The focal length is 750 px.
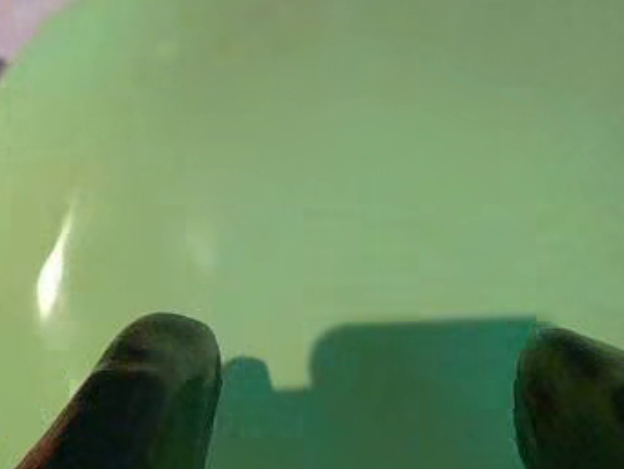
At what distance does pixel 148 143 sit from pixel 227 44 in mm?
38

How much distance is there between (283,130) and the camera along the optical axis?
0.633ft

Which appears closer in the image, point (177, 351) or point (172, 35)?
point (177, 351)

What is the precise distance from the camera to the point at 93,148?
220 millimetres

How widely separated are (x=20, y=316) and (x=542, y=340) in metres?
0.150

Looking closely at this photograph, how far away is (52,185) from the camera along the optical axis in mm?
217

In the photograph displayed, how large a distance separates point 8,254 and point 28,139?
4.0 centimetres

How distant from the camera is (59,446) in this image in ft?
0.221

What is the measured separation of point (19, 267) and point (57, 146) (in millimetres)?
40

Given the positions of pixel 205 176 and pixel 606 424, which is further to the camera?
pixel 205 176

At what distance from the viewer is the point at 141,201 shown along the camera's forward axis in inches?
8.04

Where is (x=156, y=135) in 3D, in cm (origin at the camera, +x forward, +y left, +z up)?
(21.5, 4.5, 2.8)

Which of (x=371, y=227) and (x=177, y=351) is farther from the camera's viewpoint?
(x=371, y=227)

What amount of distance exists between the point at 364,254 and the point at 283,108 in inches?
2.34

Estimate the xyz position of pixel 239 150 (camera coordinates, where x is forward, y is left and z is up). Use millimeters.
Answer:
(197, 19, 22)

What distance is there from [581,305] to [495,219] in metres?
0.027

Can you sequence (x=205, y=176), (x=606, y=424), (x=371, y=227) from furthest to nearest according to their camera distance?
(x=205, y=176) > (x=371, y=227) > (x=606, y=424)

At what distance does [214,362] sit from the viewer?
9.9 cm

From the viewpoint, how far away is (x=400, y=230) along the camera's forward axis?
0.505 ft

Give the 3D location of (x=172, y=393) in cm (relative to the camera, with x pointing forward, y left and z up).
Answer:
(7.6, 1.5, -1.7)

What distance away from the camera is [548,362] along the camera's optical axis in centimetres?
9.1

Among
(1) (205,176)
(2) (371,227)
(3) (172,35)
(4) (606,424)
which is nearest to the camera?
(4) (606,424)

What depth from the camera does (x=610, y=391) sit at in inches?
2.98
